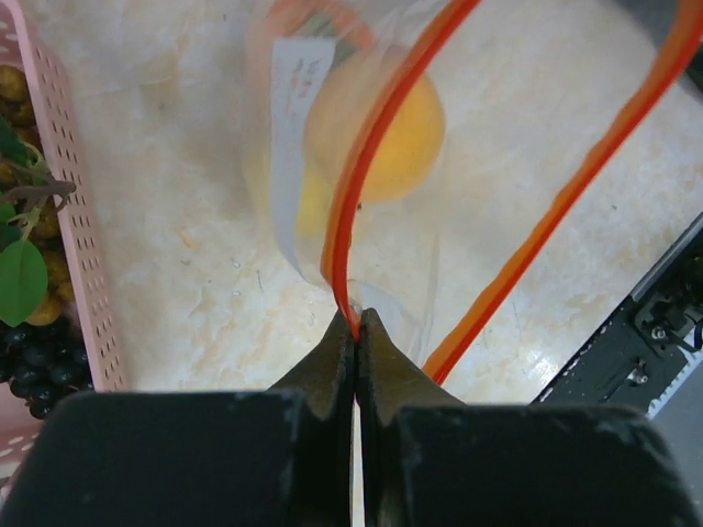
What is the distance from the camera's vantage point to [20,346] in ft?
0.95

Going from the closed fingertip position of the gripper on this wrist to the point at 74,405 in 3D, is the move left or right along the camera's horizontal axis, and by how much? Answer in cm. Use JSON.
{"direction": "left", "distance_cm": 2.4}

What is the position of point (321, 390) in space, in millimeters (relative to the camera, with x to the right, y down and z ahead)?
(-7, 23, 79)

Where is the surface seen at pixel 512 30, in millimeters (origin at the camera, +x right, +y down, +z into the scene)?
(146, -220, 400)

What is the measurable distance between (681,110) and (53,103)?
578 millimetres

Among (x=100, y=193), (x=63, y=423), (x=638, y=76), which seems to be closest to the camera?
(x=63, y=423)

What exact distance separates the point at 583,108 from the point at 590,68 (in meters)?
0.04

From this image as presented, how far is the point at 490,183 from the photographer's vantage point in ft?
1.34

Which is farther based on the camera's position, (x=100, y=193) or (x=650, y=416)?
(x=650, y=416)

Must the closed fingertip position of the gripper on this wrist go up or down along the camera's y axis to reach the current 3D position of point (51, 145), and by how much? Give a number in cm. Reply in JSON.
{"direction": "up", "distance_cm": 8.7}

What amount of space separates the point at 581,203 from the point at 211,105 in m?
0.36

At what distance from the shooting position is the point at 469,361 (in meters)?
0.42

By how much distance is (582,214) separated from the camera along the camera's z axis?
0.44 m

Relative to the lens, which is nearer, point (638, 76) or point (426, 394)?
point (426, 394)

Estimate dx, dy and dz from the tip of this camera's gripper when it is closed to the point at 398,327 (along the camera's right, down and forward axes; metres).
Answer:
(0.037, 0.040, 0.248)

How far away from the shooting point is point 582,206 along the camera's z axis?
437 millimetres

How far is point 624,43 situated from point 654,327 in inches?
11.84

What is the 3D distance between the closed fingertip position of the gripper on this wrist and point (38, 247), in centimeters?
23.1

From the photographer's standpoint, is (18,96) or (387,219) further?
(387,219)

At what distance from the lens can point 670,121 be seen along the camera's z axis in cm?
45.5

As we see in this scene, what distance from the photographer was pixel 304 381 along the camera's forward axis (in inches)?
3.33

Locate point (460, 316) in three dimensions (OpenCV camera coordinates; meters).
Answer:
(0.100, 0.051, 0.413)

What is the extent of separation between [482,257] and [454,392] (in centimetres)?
13.5

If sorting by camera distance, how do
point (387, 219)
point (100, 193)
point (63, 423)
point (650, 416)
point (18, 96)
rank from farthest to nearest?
point (650, 416) → point (387, 219) → point (100, 193) → point (18, 96) → point (63, 423)

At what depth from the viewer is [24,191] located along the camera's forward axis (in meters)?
0.21

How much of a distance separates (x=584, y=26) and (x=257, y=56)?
1.055 ft

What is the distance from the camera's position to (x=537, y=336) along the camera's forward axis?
1.434 feet
